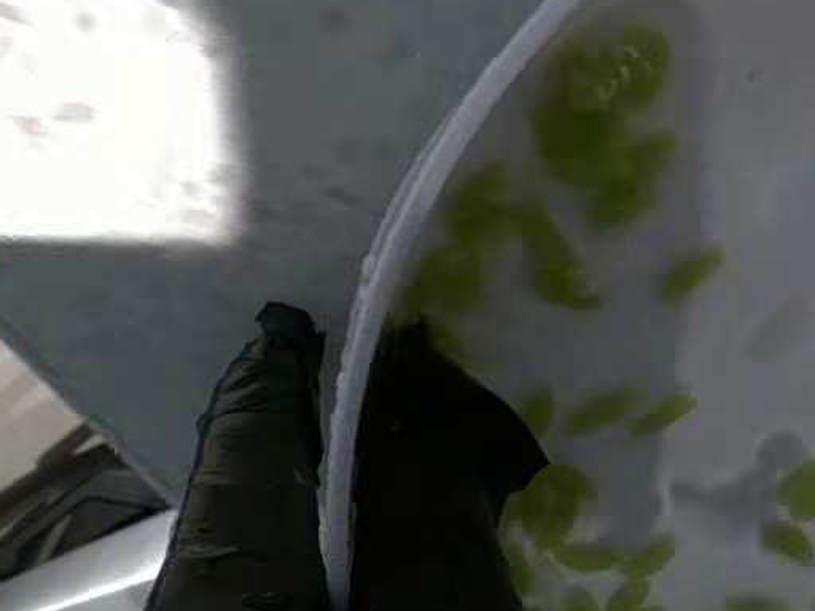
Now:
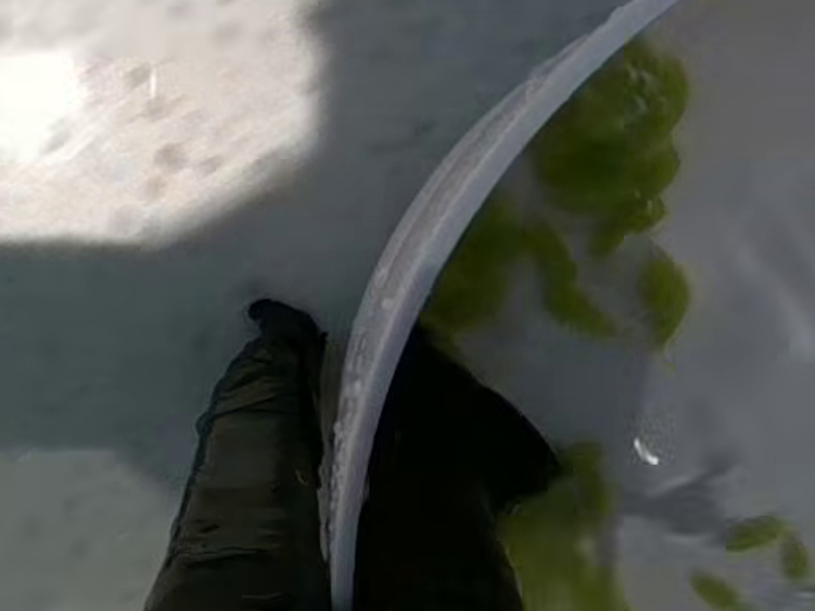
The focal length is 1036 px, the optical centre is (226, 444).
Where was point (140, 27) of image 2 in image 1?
out of view
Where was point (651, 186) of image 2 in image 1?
moved
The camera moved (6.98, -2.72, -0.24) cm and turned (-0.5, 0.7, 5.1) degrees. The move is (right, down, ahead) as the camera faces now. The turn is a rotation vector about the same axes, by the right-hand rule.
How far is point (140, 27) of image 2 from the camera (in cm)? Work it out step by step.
In image 1: out of view, so can't triangulate
Depth ≈ 11.4 cm
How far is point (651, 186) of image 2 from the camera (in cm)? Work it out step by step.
In image 1: it moved, so can't triangulate
Depth ≈ 13.1 cm
